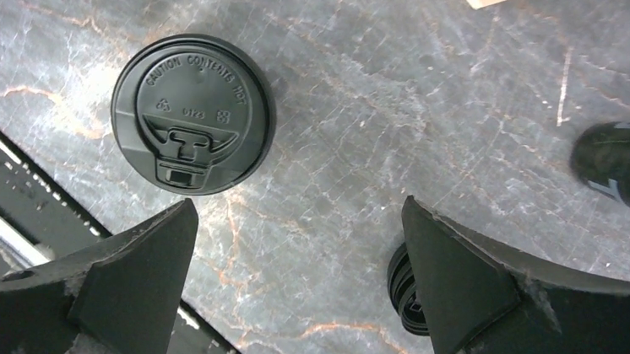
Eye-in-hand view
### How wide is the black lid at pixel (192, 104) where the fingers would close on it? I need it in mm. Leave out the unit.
85

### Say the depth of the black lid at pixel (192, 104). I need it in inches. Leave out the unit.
7.6

